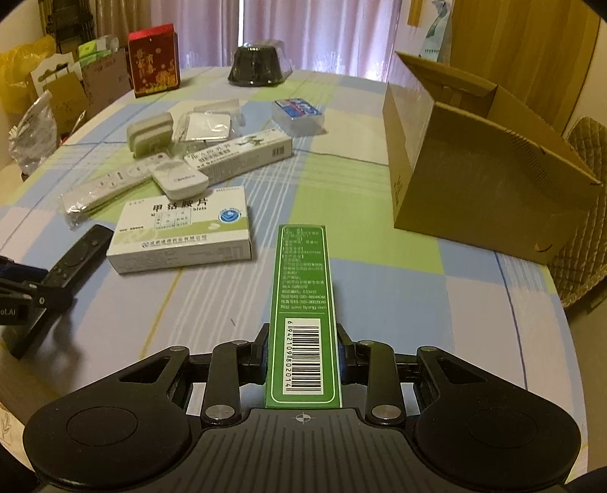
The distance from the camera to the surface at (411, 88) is 23.6 centimetres.
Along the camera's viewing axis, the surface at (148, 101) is 47.0 centimetres out.
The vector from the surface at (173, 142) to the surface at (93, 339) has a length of 26.7 centimetres.
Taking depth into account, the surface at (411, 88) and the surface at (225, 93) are 40.5 centimetres apart.
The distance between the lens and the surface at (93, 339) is 16.8 centimetres.
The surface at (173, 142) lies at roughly 32.3 centimetres from the camera.
